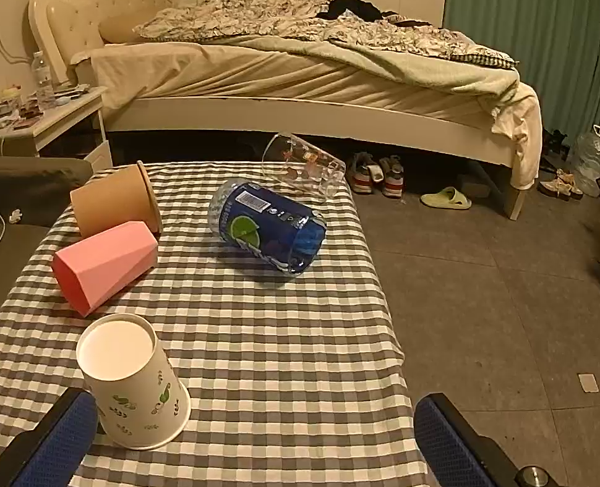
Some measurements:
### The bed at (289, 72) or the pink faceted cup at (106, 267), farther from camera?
bed

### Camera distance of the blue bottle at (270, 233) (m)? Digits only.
0.36

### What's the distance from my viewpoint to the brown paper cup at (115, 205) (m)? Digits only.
0.36

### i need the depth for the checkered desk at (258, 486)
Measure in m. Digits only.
0.21

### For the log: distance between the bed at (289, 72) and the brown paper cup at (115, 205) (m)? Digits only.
1.14

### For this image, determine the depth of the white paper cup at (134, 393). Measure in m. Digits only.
0.20

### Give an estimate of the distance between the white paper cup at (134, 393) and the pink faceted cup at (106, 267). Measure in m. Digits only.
0.15

